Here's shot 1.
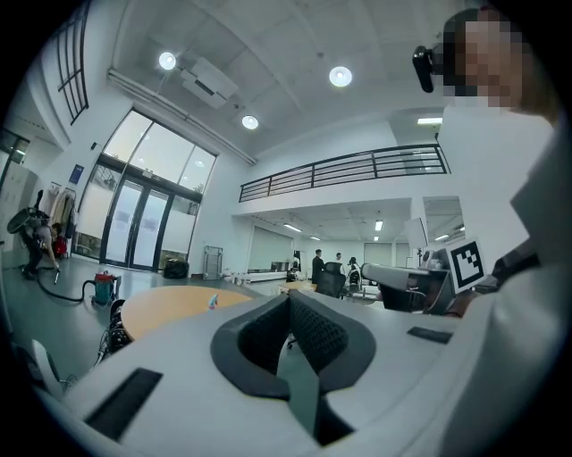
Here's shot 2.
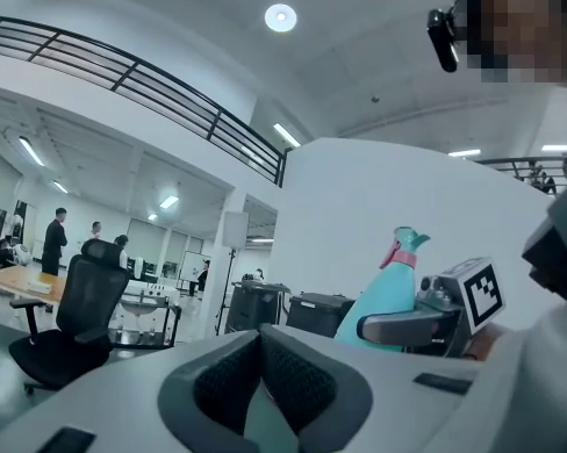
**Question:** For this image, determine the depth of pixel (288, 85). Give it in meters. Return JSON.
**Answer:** {"answer_m": 3.44}

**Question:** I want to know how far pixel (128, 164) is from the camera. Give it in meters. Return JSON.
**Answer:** {"answer_m": 2.20}

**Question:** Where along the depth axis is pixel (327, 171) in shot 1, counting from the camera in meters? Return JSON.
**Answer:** {"answer_m": 3.04}

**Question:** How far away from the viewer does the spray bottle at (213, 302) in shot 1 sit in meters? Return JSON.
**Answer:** {"answer_m": 0.51}

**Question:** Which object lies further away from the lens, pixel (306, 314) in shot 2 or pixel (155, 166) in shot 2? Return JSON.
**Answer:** {"answer": "pixel (155, 166) in shot 2"}

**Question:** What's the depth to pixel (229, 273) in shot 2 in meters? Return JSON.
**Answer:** {"answer_m": 2.05}

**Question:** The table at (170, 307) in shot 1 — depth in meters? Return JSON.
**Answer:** {"answer_m": 0.57}

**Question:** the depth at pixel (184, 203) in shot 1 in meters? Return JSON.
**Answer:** {"answer_m": 3.51}

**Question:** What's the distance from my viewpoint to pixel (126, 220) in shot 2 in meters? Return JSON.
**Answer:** {"answer_m": 4.44}

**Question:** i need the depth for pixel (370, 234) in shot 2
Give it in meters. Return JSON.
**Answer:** {"answer_m": 1.97}

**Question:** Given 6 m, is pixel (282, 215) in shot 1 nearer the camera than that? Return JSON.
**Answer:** {"answer": true}

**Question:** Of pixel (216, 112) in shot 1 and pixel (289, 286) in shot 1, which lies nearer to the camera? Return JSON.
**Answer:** {"answer": "pixel (289, 286) in shot 1"}

